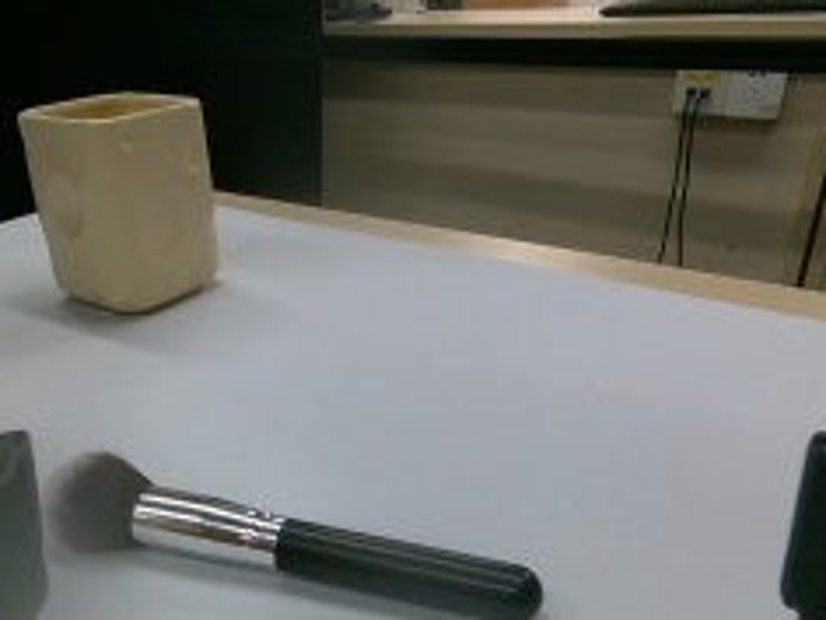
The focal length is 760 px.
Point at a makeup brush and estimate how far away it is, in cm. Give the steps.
Pixel: (302, 551)
Opposite edges: (79, 491), (531, 616)
Size in the image = √((531 - 79)² + (616 - 491)²) = 469 px
Real size ≈ 14.8 cm
Distance from the camera = focal length · real size / size in the image = 760 · 14.8 / 469 = 24.0 cm
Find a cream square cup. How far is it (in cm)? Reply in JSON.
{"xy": [124, 197], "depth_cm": 40.2}
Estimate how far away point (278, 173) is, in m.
1.364
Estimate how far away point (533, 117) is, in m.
1.491
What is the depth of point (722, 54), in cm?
97.6
